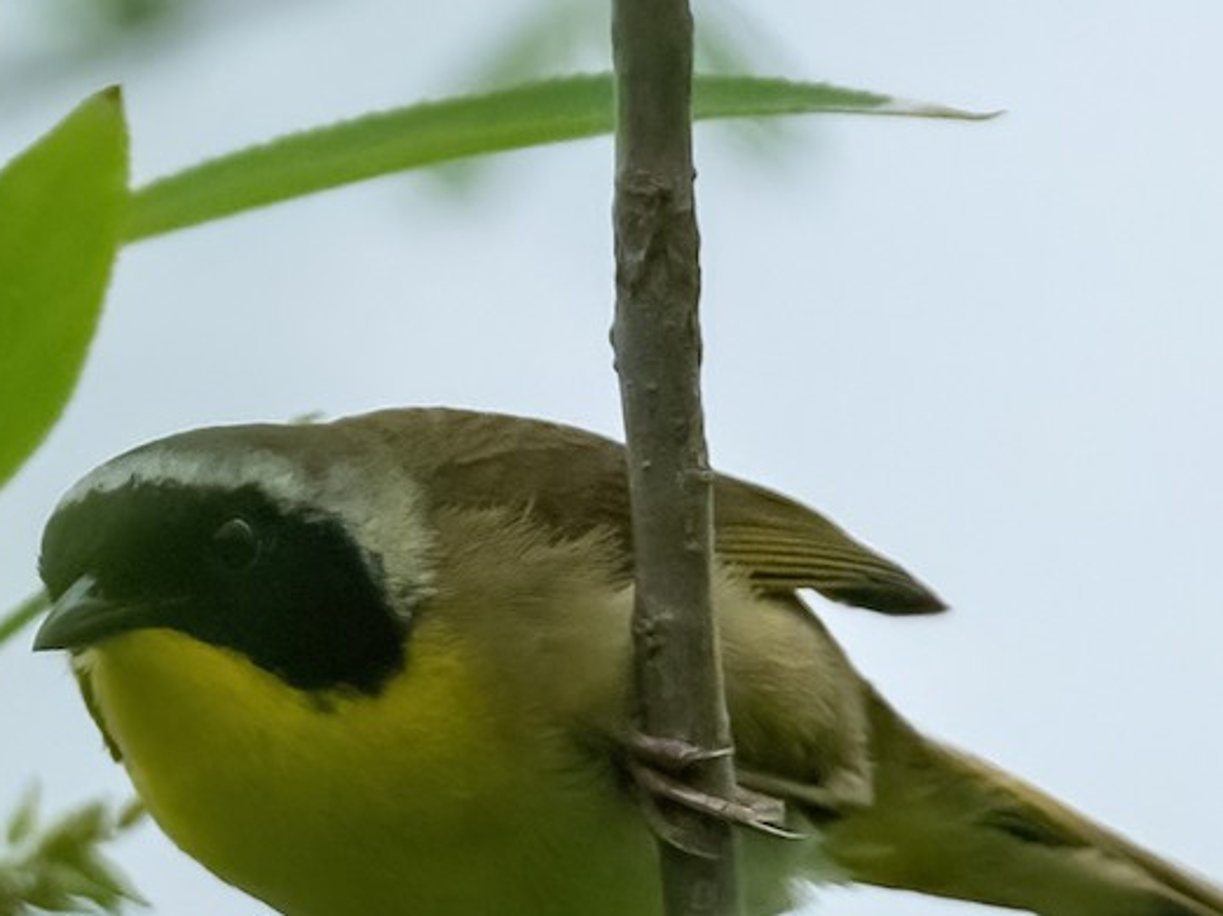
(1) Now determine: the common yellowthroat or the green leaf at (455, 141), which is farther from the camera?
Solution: Between the common yellowthroat and the green leaf at (455, 141), the one lying at greater depth is the common yellowthroat.
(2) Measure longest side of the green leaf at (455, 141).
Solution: At full length, the green leaf at (455, 141) measures close to 6.0 cm.
